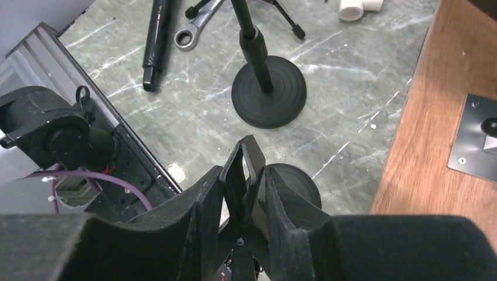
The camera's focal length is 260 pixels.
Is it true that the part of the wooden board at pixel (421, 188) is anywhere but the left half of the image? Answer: yes
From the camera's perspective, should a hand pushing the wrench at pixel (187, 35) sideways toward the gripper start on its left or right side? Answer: left
